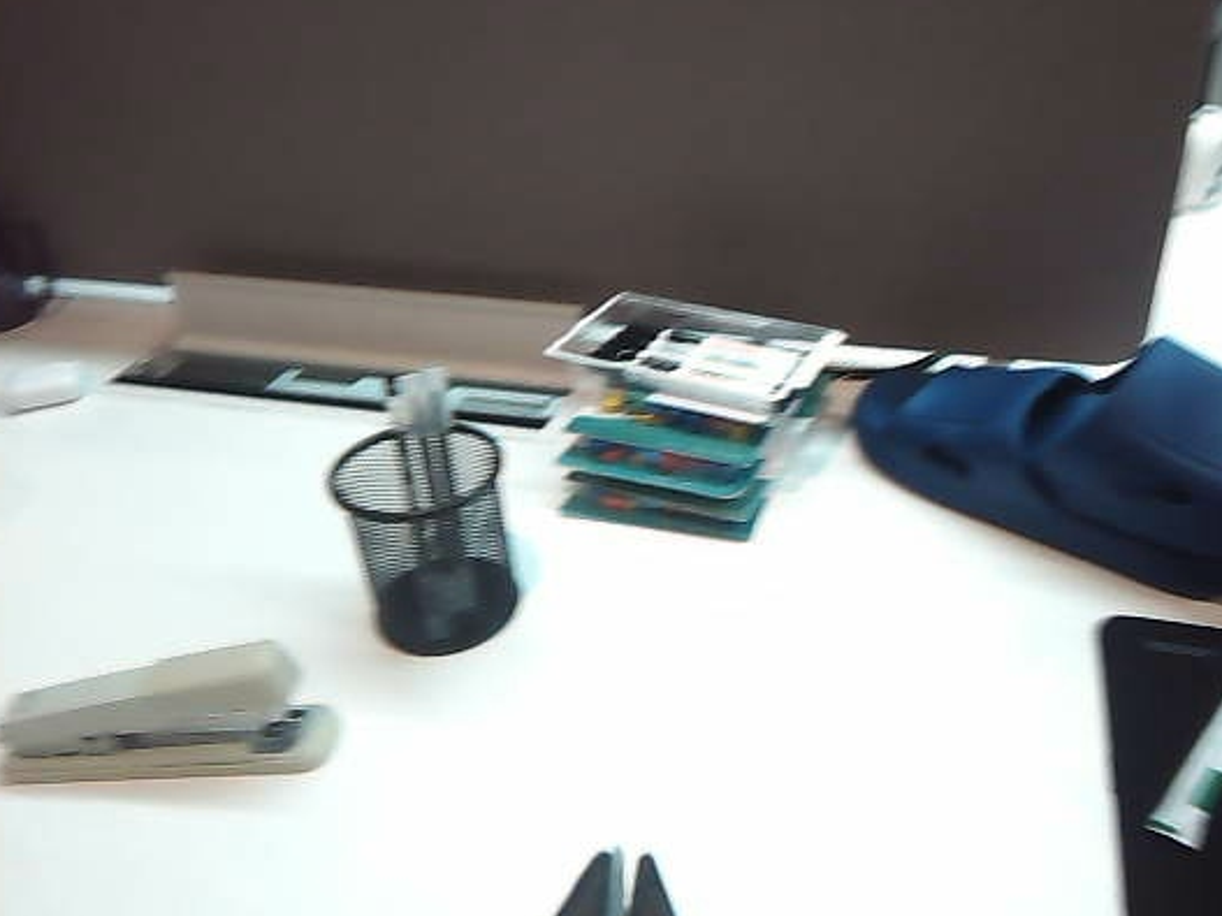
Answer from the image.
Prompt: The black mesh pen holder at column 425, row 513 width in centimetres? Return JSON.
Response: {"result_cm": 7.3}

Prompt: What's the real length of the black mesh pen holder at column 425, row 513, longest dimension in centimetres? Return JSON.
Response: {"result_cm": 12.2}

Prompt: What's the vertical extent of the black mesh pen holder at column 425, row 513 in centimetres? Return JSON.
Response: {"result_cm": 9.6}

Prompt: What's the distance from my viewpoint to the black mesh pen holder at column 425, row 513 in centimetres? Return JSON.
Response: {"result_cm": 52.8}

